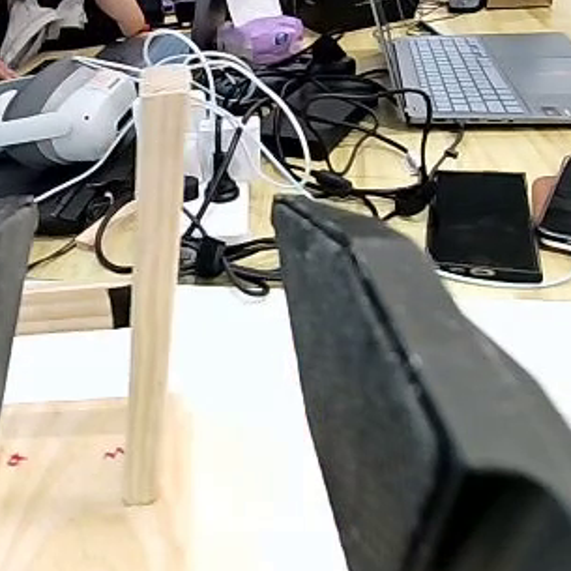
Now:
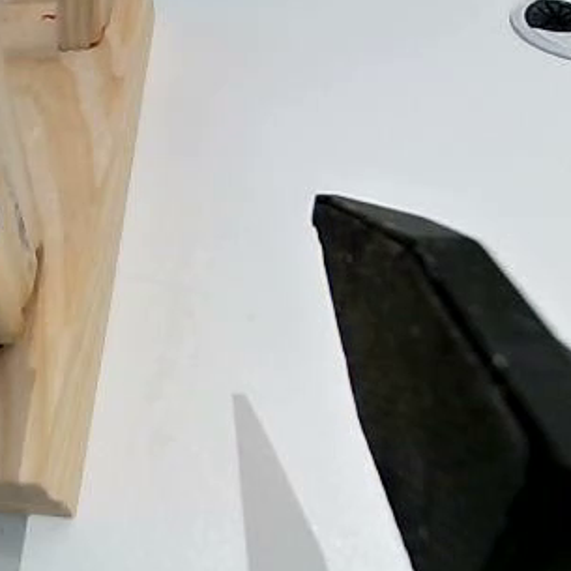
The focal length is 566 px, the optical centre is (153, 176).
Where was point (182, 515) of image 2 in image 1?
out of view
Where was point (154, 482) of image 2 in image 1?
out of view
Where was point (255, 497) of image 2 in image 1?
out of view
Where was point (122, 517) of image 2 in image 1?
out of view
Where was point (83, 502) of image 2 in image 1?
out of view
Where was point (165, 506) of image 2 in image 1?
out of view
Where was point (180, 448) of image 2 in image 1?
out of view
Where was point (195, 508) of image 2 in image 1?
out of view
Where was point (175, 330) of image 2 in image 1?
out of view
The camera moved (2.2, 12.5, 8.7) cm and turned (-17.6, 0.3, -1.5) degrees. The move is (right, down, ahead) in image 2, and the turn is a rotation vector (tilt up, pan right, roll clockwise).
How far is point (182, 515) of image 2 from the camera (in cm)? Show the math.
Same point in image 1: out of view, so can't triangulate
Estimated depth ≈ 13.9 cm
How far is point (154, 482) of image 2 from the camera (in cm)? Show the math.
Same point in image 1: out of view, so can't triangulate
Estimated depth ≈ 14.5 cm
